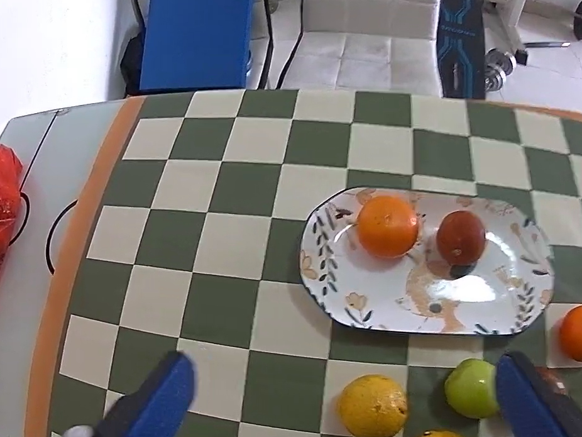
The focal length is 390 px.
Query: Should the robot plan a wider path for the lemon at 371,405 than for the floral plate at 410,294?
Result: no
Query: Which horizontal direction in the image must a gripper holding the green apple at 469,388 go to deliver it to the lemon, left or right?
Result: left
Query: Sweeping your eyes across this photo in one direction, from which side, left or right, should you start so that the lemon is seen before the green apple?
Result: left
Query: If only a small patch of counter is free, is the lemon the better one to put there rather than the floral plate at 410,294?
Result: yes
